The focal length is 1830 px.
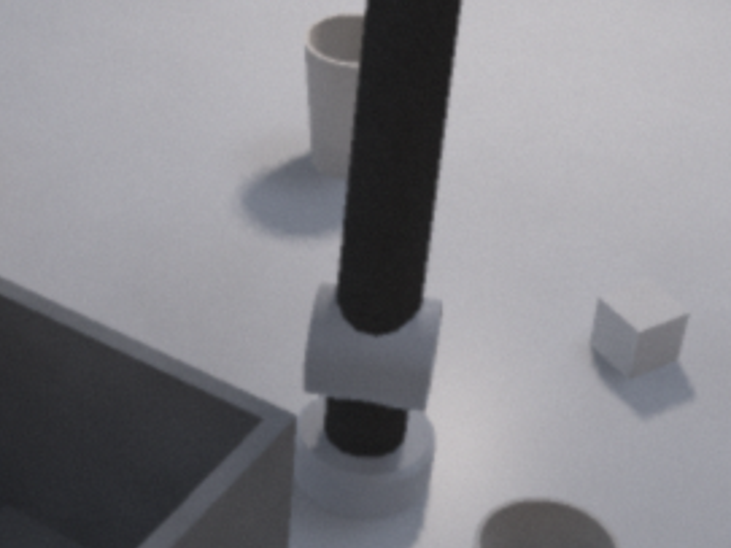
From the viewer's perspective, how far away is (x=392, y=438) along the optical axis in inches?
42.29

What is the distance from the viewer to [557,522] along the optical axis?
1.009 m

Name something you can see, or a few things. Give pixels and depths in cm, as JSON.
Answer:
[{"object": "block", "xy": [637, 327], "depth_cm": 118.0}]

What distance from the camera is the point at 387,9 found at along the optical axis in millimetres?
939

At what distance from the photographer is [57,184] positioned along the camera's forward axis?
1325 millimetres
